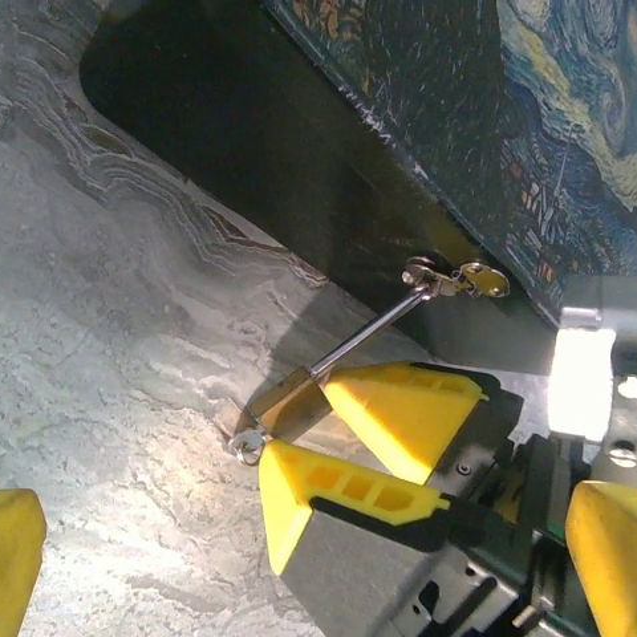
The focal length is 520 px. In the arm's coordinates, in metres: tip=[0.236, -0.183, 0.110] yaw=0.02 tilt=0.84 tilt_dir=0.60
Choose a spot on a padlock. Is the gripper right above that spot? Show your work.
Padlock: pixel (291, 402)
Spot straight below the gripper: (92, 424)
Offset right in the picture ≈ 0.065 m
Offset up in the picture ≈ 0.002 m
Picture right, in the arm's axes = (cos(yaw), sin(yaw)) = (cos(0.02), sin(0.02)) = (1.000, 0.020)
Picture up, in the arm's axes = (-sin(yaw), cos(yaw)) = (-0.020, 1.000)
Move = offset right · picture right + offset up · picture up = 0.065 · (1.000, 0.020) + 0.002 · (-0.020, 1.000) = (0.065, 0.003) m
New position = tip + move = (0.236, -0.183) + (0.065, 0.003) = (0.301, -0.180) m
Length of the move = √(0.065² + 0.003²) = 0.065 m
Lined up (within 0.02 m)? 0.065 ≥ 0.02, so no
